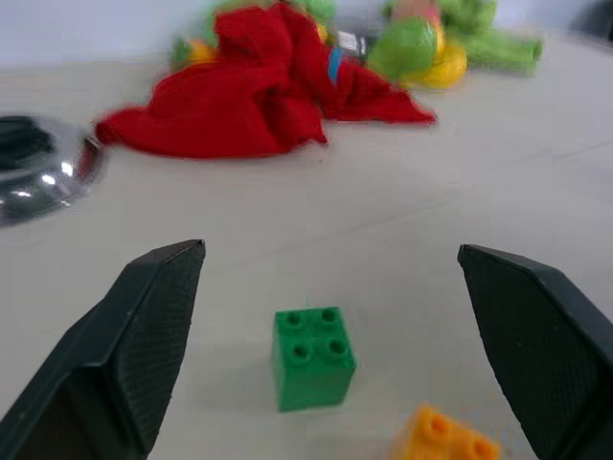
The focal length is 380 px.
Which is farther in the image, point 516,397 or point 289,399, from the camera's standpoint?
point 289,399

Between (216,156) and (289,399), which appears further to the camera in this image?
(216,156)

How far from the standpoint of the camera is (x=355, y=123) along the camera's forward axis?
1.340 ft

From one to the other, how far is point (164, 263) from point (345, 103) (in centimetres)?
37.4

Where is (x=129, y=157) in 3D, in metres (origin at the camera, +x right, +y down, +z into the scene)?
(-0.155, -0.065, 0.329)

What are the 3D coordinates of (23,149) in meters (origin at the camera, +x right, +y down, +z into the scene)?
(-0.222, -0.065, 0.292)

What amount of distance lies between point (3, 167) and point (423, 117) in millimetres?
394

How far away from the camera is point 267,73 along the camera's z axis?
37.9 centimetres

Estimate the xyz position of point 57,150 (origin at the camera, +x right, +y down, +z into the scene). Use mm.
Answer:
(-196, -64, 294)

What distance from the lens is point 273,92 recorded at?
1.200 ft

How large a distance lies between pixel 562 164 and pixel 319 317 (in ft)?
1.134

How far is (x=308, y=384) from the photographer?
0.164 m

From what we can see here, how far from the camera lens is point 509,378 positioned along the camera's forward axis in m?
0.078

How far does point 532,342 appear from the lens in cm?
7.2

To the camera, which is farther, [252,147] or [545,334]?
[252,147]

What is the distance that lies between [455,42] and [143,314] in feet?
2.007

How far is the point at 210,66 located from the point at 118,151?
0.506 feet

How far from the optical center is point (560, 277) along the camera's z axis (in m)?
0.074

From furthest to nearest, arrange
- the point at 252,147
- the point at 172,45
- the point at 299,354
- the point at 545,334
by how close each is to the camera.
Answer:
the point at 172,45 > the point at 252,147 > the point at 299,354 > the point at 545,334

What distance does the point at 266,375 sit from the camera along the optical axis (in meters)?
0.186

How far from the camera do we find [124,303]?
6.5cm

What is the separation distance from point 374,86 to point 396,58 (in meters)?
0.092

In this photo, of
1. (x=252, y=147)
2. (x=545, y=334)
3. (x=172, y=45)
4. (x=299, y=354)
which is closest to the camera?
(x=545, y=334)
